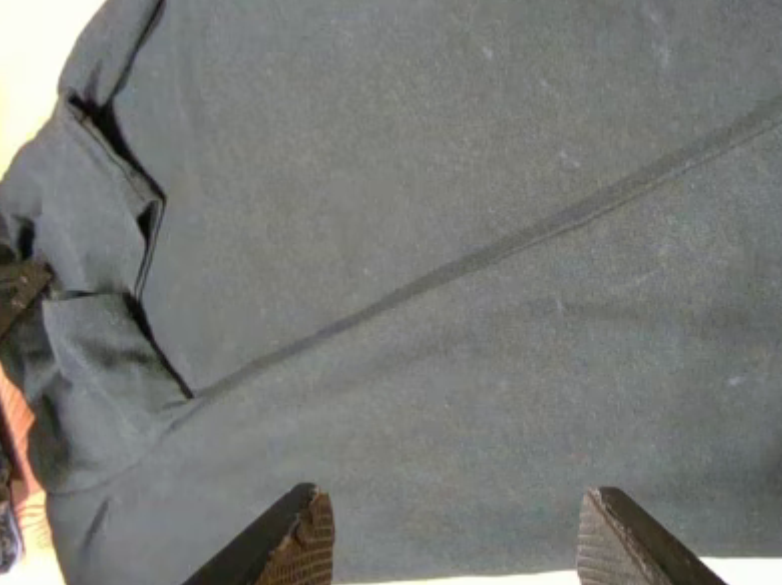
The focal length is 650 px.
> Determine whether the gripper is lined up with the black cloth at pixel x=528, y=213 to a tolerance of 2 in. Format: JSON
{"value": true}
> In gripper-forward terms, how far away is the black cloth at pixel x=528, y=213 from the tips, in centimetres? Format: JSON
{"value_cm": 15.1}
